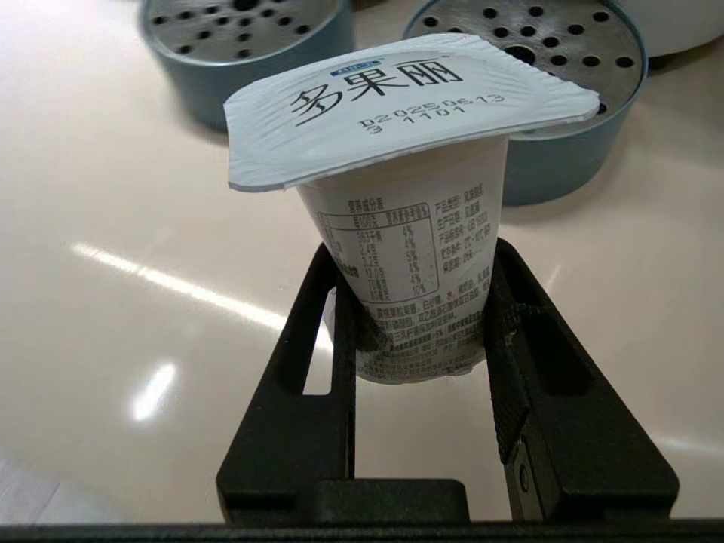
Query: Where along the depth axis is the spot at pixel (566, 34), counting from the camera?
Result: 25.5 centimeters.
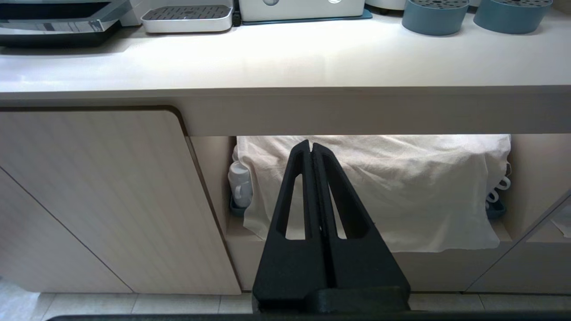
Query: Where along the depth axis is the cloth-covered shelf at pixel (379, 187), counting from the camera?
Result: 78.4 centimeters.
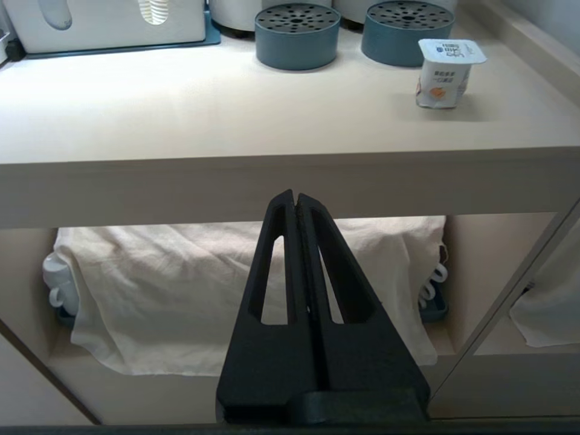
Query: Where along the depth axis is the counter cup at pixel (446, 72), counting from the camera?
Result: 44.3 centimeters.
